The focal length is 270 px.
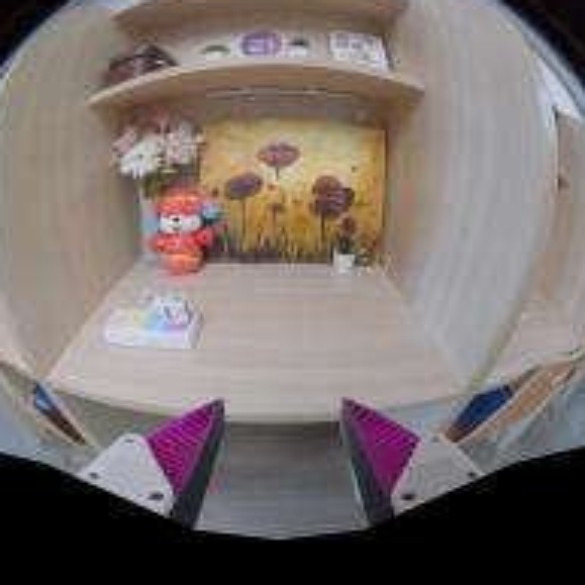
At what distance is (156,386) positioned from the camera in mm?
356

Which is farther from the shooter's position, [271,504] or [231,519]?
[271,504]

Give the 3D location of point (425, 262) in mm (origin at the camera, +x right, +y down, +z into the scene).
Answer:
(283, -65, 509)

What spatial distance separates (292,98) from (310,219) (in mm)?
366

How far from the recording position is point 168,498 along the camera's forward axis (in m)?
0.057

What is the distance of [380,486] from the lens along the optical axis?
0.069 metres

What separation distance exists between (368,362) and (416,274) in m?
0.251

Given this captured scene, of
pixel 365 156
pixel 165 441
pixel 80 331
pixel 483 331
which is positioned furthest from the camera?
pixel 365 156

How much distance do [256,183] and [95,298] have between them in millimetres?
513

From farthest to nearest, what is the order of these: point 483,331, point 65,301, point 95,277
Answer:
point 95,277 > point 65,301 > point 483,331

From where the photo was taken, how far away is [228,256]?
72.6 centimetres

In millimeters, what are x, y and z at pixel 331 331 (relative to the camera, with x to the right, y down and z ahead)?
(75, 74, 496)

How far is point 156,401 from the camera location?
332 mm

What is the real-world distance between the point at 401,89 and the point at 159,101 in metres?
0.658

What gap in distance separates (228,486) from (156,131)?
1210 mm

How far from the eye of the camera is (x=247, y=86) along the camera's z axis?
53.7 centimetres

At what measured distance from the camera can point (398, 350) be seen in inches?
17.87

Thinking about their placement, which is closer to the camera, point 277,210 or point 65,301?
point 65,301

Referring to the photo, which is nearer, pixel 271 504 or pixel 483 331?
pixel 483 331

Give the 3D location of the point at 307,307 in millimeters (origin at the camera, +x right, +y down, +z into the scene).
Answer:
(32, 32, 564)

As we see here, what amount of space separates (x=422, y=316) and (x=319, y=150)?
0.489 meters

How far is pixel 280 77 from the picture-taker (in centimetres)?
45.9

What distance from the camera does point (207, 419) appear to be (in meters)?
0.118
